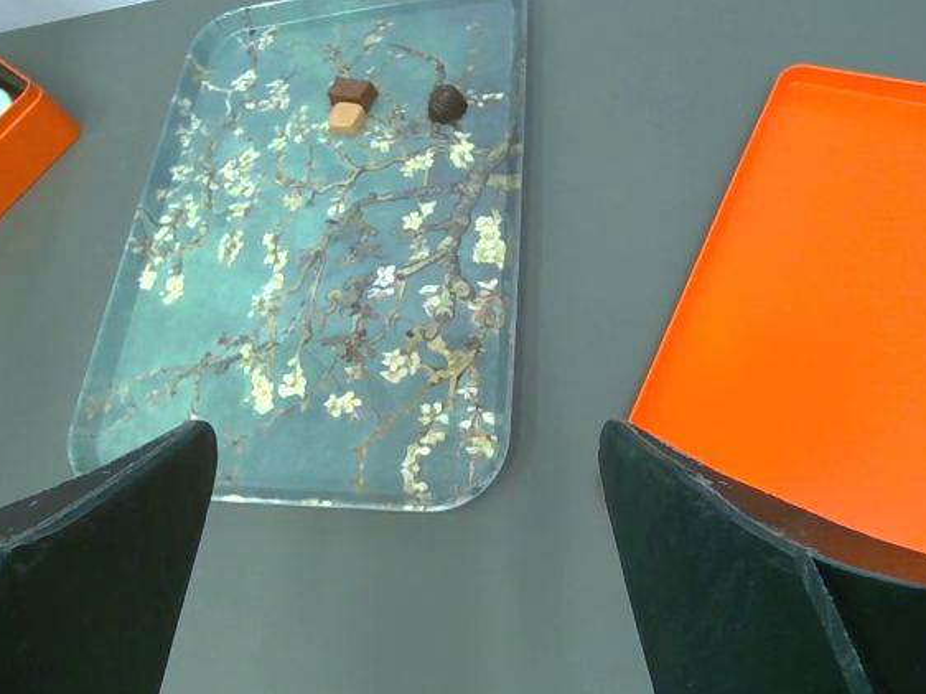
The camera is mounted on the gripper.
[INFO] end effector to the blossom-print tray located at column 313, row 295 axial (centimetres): 24.1
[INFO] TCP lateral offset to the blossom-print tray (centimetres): left 7.2
